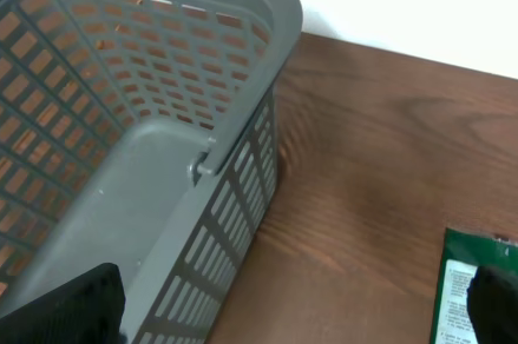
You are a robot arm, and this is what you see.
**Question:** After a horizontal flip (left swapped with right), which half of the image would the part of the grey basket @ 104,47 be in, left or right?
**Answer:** Right

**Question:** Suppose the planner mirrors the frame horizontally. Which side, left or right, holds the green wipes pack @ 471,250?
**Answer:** Left

